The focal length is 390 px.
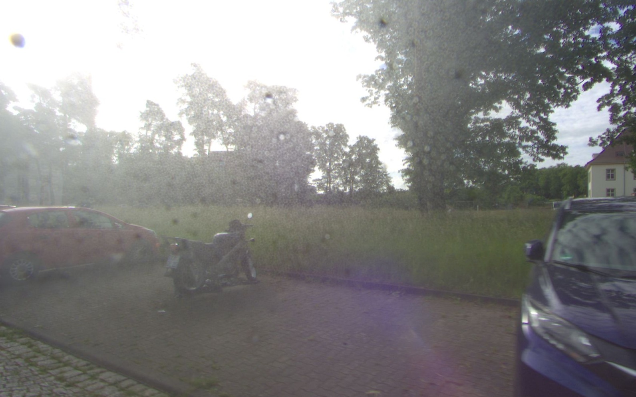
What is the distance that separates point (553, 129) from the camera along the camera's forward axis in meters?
23.9

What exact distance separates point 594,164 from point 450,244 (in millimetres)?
87394

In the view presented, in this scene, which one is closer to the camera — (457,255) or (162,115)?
(457,255)

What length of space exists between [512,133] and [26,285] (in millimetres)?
27662

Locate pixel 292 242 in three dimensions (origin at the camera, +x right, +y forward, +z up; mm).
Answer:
(-573, 8822, -954)

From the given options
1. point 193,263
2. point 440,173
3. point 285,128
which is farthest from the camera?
point 285,128

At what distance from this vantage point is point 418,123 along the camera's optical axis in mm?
20905

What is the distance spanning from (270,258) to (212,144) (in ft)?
181

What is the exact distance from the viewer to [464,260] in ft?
23.7

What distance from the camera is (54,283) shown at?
7.76m

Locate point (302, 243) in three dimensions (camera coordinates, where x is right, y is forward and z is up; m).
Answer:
(-0.35, 8.77, -0.98)

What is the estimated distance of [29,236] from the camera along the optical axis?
7.68m

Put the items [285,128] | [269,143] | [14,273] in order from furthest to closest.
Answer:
[285,128], [269,143], [14,273]

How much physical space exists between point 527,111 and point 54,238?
27.2m

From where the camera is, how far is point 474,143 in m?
25.4

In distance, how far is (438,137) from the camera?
2057cm

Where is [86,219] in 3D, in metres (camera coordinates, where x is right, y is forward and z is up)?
(-5.90, 9.93, -0.52)

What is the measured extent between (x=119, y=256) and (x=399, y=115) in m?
21.9

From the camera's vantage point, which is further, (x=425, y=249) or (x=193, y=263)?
(x=425, y=249)

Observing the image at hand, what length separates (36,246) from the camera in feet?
25.4

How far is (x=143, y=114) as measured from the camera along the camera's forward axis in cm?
7912

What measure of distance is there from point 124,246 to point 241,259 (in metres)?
3.80

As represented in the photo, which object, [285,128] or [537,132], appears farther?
[285,128]
